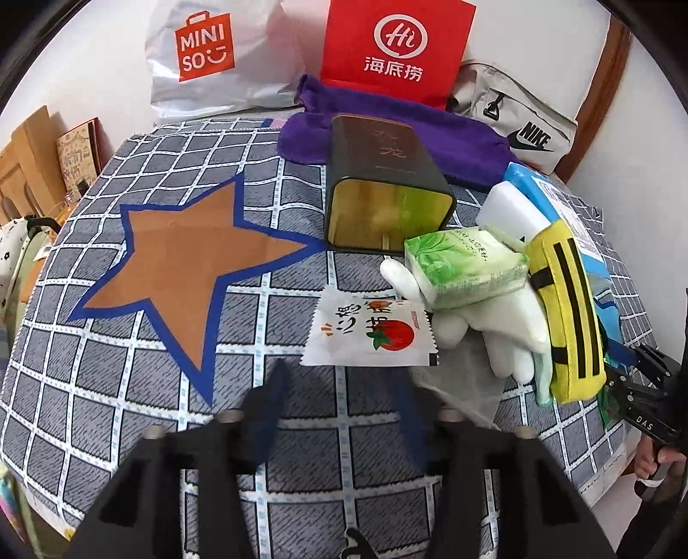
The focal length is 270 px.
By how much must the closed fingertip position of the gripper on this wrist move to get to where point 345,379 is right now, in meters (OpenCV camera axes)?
(0.003, 0.008, 0.005)

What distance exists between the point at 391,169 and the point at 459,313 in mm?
96

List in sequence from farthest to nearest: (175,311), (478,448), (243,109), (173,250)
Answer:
1. (243,109)
2. (173,250)
3. (175,311)
4. (478,448)

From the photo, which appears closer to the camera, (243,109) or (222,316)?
(222,316)

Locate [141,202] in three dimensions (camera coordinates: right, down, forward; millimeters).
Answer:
(-185, -90, 182)

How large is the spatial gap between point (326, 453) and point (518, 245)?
0.166m

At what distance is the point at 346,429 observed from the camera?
12.3 cm

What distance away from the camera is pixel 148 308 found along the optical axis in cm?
13.7

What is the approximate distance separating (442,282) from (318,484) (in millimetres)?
123

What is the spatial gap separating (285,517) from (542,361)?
0.169 m

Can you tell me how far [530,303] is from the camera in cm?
13.5

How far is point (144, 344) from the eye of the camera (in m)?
0.125

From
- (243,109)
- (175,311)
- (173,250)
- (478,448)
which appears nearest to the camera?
(478,448)

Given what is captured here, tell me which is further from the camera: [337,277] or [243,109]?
[243,109]

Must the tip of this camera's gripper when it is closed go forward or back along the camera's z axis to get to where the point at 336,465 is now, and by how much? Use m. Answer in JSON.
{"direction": "back", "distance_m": 0.019}

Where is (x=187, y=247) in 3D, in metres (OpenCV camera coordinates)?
(-0.110, -0.037, 0.166)

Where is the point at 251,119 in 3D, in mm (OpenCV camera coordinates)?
(-122, -247, 288)

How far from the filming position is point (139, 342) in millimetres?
125

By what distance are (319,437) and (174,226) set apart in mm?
183

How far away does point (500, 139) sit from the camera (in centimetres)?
33.9

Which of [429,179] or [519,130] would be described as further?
[519,130]

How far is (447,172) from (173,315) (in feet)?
0.943

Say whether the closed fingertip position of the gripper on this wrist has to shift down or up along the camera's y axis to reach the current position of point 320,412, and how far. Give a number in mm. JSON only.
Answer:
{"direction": "down", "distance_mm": 23}

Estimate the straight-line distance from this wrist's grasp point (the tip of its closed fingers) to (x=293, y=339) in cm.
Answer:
3.1

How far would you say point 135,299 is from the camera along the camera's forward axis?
0.138 metres

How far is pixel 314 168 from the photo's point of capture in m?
0.240

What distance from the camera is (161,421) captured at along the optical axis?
0.105 m
